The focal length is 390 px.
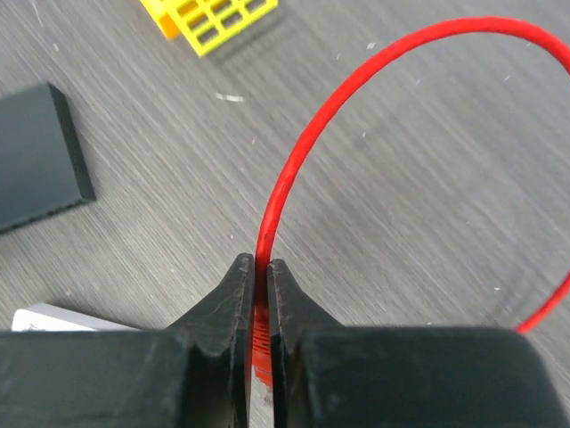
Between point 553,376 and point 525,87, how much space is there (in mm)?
222

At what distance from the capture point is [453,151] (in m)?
0.309

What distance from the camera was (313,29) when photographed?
12.68 inches

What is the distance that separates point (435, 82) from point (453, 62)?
0.076 ft

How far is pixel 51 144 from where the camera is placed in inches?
11.19

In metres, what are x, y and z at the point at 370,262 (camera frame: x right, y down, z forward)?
(0.065, 0.037, 0.298)

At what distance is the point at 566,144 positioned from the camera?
30.9 cm

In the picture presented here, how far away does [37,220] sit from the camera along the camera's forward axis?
0.301 m

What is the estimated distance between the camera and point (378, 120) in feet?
1.024

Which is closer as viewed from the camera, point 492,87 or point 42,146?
point 42,146

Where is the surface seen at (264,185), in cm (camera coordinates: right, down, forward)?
(-1.7, -2.2, 30.5)

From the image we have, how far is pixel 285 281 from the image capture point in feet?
0.367

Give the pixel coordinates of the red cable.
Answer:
[269, 225]

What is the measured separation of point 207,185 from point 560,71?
0.297 m

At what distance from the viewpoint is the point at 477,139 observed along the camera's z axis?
0.310 meters

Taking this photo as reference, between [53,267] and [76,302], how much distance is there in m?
0.034

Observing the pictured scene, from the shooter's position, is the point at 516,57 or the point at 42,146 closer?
the point at 42,146
